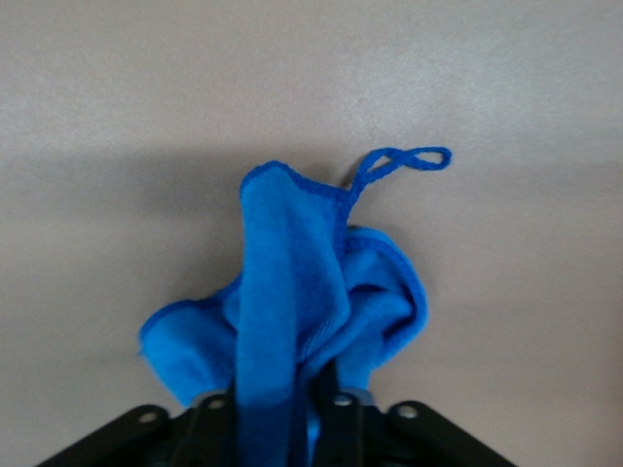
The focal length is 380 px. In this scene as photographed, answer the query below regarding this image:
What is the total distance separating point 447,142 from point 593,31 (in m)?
0.07

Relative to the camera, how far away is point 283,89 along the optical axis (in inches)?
6.22

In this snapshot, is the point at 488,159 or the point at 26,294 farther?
the point at 26,294

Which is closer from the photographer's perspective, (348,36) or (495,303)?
(348,36)

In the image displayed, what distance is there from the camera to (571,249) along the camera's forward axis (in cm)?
17.2

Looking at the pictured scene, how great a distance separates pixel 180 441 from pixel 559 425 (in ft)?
0.65

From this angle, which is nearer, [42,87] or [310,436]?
[310,436]

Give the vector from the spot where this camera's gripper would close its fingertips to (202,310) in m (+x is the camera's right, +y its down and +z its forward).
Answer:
(-0.039, -0.026, 0.005)

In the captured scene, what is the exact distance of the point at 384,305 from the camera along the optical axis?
158mm

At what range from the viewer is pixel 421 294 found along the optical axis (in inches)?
6.43

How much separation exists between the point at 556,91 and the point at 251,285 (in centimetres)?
14.7

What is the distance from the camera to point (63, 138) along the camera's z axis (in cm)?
16.5

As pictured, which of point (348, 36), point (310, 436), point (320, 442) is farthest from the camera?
point (348, 36)

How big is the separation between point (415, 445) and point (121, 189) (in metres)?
0.15

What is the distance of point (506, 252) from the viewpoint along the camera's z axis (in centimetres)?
17.4

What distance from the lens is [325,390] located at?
0.12m

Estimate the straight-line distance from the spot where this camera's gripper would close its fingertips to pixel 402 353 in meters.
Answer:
0.06

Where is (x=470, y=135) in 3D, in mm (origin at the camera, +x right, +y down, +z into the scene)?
(67, -43, 161)

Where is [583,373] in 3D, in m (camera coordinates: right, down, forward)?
(0.136, 0.070, 0.189)

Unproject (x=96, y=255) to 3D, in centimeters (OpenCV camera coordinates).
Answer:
(-10.4, 1.0, 17.9)

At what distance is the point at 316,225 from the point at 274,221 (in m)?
0.02

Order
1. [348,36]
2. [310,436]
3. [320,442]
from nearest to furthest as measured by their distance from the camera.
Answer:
[320,442] → [310,436] → [348,36]

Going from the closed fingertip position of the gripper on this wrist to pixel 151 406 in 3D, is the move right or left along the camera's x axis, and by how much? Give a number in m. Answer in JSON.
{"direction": "left", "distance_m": 0.039}

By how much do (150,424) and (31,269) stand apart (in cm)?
12.5

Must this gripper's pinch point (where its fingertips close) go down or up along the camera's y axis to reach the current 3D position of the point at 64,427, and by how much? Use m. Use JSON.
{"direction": "down", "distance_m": 0.046}

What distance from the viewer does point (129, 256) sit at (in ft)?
0.59

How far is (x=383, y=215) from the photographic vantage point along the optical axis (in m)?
0.17
